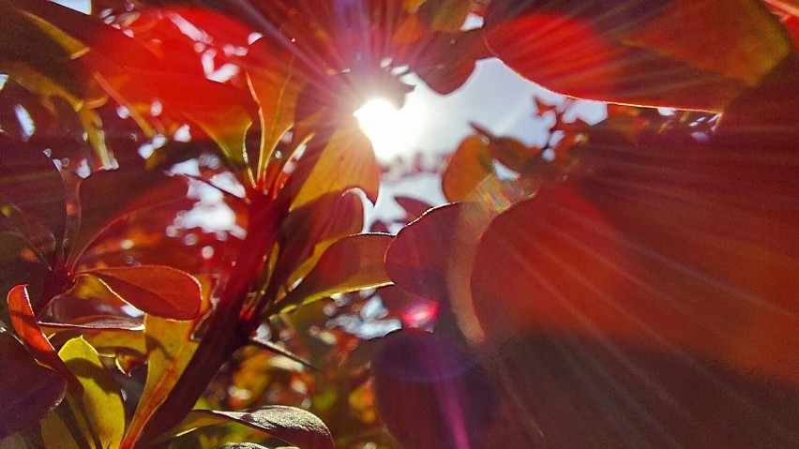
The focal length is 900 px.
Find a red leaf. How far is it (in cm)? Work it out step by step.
Position in the image: (154, 290)
Endpoints: (78, 273), (202, 302)
Span in the image = √((202 - 78)² + (302 - 273)²) = 127 px
True span ≈ 2.0 cm
Distance from the camera = focal length × true span / span in the image = 900 × 2.0 / 127 = 14.2 cm
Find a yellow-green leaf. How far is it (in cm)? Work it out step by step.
Position in the image: (344, 269)
Endpoints: (279, 305), (393, 237)
Span in the image = √((393 - 279)² + (305 - 237)²) = 133 px
True span ≈ 2.0 cm
Distance from the camera = focal length × true span / span in the image = 900 × 2.0 / 133 = 13.5 cm
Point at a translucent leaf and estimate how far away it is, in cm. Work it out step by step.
Position in the image: (273, 94)
Endpoints: (267, 182), (275, 47)
Span in the image = √((275 - 267)² + (182 - 47)²) = 135 px
True span ≈ 2.1 cm
Distance from the camera = focal length × true span / span in the image = 900 × 2.1 / 135 = 14.0 cm
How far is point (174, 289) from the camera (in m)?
0.143
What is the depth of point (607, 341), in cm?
10.1
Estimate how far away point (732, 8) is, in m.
0.100
